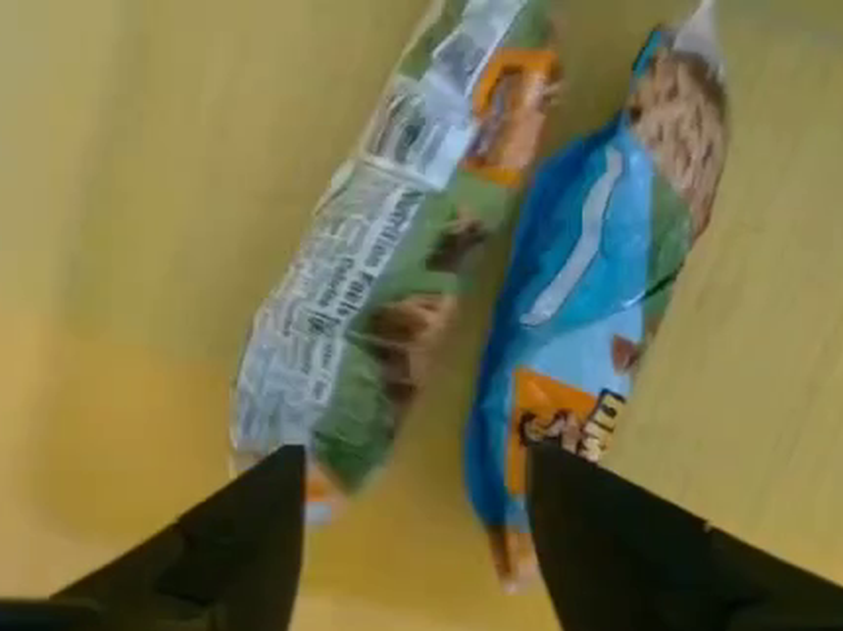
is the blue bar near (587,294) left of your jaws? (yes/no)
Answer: No.
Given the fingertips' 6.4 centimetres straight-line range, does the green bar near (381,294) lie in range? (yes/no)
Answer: Yes.
